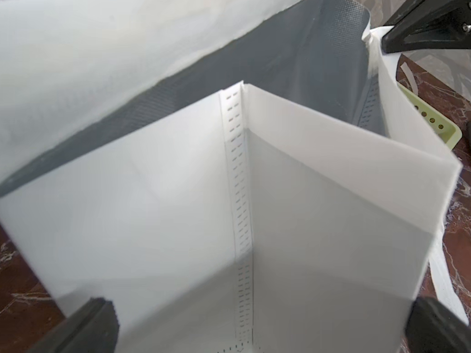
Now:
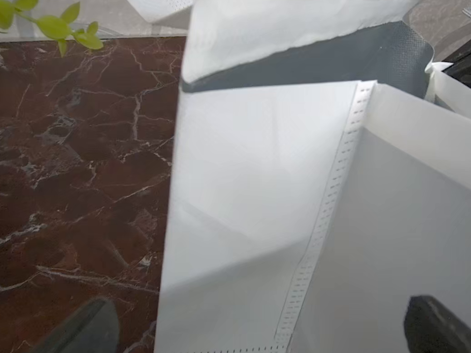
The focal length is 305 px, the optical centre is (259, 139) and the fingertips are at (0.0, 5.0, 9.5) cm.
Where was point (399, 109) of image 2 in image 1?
[265, 108]
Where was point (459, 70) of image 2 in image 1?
[399, 32]
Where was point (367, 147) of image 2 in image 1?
[256, 147]
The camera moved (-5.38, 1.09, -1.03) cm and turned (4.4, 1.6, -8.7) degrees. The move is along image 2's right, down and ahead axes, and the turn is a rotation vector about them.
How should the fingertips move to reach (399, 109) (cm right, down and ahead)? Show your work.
Same point in image 1: (265, 108)
Lens distortion: small
With the camera's turn undone = (265, 108) rotated by (-4.4, -1.6, 8.7) degrees = (259, 132)
Parallax in x = 259 - 399 = -140 px
Pixels from centre = 259 - 259 = 0 px
Depth = (focal length * move right - pixels from centre * move ahead) / parallax = (305 * (-5.38) - 0 * (-1.03)) / (-140) = (-1640.9 - 0) / (-140) = -1640.9 / (-140) = 11.7 cm
Right of the camera = (x - centre x) * depth / focal length = (399 - 259) * 11.7 / 305 = 5.4 cm
Down from the camera = (y - centre y) * depth / focal length = (109 - 139) * 11.7 / 305 = -1.2 cm
From the fingertips = (right, down, depth) - fingertips = (5.4, -1.2, 11.7) - (0.0, 5.0, 9.5) = (5.4, -6.2, 2.2) cm
Is that point where the fingertips would close? no
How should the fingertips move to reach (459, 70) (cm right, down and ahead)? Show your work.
Same point in image 1: (399, 32)
Lens distortion: small
With the camera's turn undone = (399, 32) rotated by (-4.4, -1.6, 8.7) degrees = (398, 80)
Parallax in x = 398 - 459 = -61 px
Pixels from centre = 398 - 259 = 139 px
Depth = (focal length * move right - pixels from centre * move ahead) / parallax = (305 * (-5.38) - 139 * (-1.03)) / (-61) = (-1640.9 - (-143.17)) / (-61) = -1497.73 / (-61) = 24.6 cm
Right of the camera ~ 16.1 cm
Down from the camera ~ -5.3 cm
From the fingertips = (right, down, depth) - fingertips = (16.1, -5.3, 24.6) - (0.0, 5.0, 9.5) = (16.1, -10.3, 15.1) cm
Is that point where the fingertips would close? no
